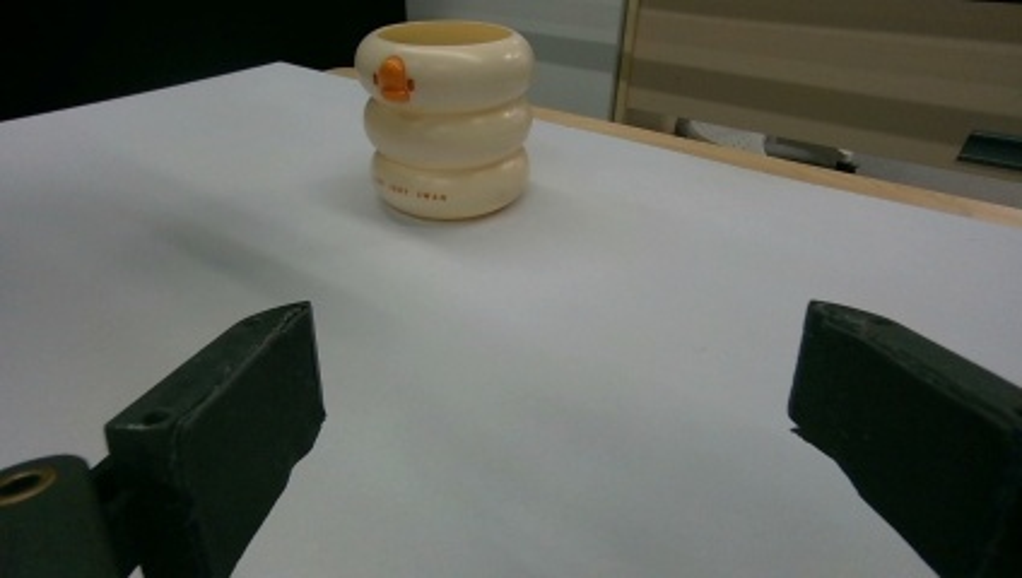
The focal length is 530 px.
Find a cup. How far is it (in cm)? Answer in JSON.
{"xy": [444, 68], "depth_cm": 26.7}
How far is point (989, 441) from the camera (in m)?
0.061
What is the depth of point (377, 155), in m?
0.326
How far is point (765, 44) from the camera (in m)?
1.242
